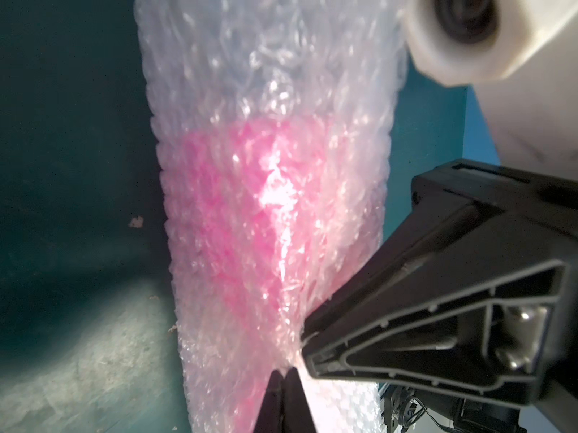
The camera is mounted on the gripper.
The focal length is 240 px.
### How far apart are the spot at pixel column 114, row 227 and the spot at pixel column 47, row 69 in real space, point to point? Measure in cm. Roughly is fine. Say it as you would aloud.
Six centimetres

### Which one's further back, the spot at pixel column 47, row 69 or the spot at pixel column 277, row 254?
The spot at pixel column 47, row 69

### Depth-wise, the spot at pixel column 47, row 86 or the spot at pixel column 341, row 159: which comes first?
The spot at pixel column 341, row 159

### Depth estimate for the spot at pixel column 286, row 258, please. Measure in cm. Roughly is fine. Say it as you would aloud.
Seven centimetres

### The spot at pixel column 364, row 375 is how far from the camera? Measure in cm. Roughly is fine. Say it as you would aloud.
Nine centimetres

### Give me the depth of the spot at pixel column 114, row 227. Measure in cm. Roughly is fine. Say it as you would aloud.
Eleven centimetres

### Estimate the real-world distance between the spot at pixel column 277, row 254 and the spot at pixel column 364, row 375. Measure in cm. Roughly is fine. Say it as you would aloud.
Six centimetres

